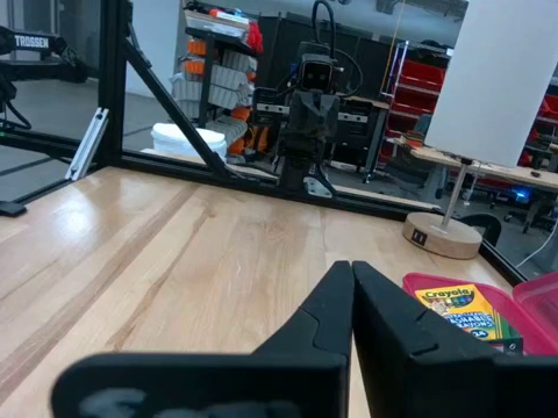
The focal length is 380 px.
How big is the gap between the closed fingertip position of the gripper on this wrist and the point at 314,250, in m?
0.456

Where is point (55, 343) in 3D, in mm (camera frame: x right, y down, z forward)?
(-178, 107, 314)

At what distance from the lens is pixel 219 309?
1.279ft

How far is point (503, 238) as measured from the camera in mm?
3462

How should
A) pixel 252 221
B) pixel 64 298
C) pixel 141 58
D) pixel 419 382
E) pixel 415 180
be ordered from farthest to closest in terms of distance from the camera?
pixel 415 180 > pixel 141 58 > pixel 252 221 > pixel 64 298 > pixel 419 382

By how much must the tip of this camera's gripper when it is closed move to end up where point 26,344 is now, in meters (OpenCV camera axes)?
(-0.217, 0.086, 0.201)

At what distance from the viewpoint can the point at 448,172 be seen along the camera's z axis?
10.611ft

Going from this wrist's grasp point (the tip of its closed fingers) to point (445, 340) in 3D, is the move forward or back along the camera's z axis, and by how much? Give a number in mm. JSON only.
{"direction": "back", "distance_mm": 48}

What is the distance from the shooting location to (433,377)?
0.049 m

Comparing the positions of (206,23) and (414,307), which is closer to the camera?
(414,307)

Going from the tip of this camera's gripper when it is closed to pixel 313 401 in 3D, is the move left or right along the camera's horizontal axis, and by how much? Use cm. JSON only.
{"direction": "left", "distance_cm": 1.7}

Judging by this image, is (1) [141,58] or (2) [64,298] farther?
(1) [141,58]

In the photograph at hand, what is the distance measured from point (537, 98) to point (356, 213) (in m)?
0.370

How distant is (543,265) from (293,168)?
10.249 ft

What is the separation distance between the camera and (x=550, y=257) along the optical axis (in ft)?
9.655

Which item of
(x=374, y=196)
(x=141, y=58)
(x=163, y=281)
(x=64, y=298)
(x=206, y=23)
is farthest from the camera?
(x=206, y=23)

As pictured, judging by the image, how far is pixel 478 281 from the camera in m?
0.555

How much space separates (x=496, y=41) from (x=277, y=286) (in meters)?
0.477

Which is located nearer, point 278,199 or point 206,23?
point 278,199

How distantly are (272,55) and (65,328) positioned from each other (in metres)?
3.959

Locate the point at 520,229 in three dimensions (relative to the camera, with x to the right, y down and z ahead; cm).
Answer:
(259.9, 21.8, 382.8)

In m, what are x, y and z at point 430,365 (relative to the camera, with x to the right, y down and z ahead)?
(0.022, 0.022, 0.051)

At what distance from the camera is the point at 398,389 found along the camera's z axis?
0.207 ft

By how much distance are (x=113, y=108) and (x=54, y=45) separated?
25.2 cm

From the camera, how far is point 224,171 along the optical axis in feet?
2.498

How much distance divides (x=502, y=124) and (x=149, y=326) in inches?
21.88

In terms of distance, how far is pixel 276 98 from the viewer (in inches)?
24.13
